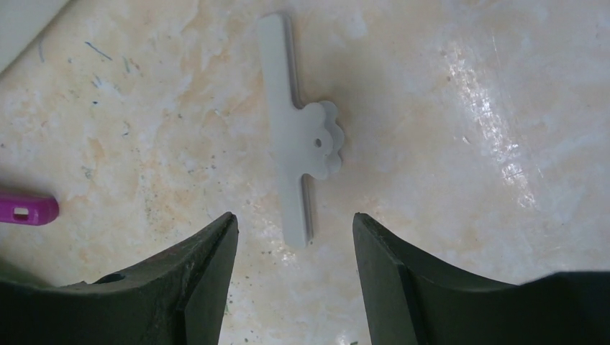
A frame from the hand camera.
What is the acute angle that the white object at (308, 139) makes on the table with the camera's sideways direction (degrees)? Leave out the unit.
84
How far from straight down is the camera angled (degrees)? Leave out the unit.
22
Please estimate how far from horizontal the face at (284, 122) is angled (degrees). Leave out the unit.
22
